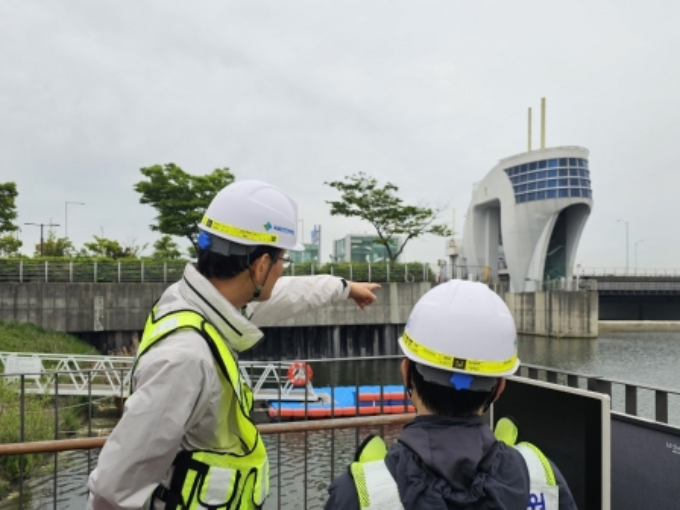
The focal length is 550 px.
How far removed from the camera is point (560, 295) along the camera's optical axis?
130 feet

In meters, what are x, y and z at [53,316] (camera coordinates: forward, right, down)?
(21.77, -11.14, 2.44)

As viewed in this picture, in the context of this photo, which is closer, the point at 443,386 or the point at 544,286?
the point at 443,386

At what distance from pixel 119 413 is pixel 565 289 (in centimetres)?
3641

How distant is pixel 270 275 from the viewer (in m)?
1.76

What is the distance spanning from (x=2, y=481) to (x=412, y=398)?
8.94 meters

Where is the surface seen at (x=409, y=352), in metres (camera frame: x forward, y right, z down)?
(1.32, 0.17, 0.24)

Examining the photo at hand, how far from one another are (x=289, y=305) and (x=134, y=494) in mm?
1022

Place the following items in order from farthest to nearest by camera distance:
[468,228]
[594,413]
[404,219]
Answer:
[468,228] → [404,219] → [594,413]

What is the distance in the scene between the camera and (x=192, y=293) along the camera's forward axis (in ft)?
5.29

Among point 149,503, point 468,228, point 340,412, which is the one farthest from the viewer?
point 468,228

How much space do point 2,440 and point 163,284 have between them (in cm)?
1545

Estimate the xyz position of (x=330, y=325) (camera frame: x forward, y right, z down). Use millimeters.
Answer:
(23705, -413, 3090)

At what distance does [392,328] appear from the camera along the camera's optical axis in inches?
980

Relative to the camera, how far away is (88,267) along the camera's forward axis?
75.1 ft

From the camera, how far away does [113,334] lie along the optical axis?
876 inches

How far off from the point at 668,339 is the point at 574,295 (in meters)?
6.89

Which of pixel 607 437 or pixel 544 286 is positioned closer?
pixel 607 437

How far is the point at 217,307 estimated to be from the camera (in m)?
1.58

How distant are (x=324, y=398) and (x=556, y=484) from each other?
39.6ft

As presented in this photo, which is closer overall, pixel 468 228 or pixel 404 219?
pixel 404 219

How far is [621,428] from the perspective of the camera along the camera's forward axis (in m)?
2.00

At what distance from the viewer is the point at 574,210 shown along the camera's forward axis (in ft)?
162
